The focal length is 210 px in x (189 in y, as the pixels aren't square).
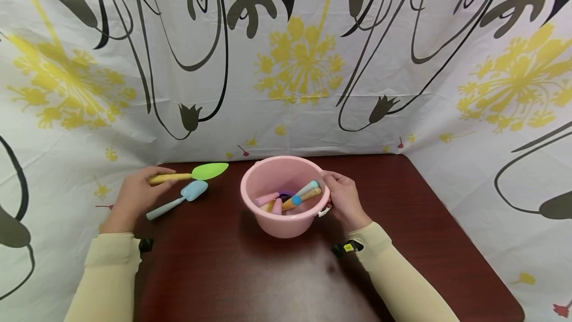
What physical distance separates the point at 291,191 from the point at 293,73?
1.197 ft

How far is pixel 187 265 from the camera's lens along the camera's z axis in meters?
0.559

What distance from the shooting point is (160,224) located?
0.651 m

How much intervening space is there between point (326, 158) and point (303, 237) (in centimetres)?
41.5

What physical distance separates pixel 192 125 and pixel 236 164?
0.741ft

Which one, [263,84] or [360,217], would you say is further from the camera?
[263,84]

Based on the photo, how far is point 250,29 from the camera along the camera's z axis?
0.493 m

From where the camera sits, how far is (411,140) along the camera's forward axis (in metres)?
0.773

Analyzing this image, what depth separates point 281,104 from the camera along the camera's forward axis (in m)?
0.638

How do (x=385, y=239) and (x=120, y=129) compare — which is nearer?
(x=385, y=239)

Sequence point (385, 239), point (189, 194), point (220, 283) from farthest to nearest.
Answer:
point (189, 194)
point (220, 283)
point (385, 239)

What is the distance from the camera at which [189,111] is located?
0.629 m

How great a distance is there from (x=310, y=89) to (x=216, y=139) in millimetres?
356

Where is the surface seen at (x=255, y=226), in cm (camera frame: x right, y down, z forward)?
(-7.3, 20.9, 60.7)

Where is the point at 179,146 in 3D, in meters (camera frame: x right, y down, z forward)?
(-0.354, -0.054, 0.742)

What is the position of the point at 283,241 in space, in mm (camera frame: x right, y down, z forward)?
(5, 246, 582)

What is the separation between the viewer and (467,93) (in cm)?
55.2

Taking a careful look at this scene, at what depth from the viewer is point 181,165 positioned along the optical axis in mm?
850

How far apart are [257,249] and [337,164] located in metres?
0.507

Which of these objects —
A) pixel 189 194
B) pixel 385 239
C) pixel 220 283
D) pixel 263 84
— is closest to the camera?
pixel 385 239

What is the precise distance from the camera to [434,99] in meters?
0.658

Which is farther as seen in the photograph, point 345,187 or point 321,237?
point 321,237

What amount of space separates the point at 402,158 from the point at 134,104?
0.947 metres
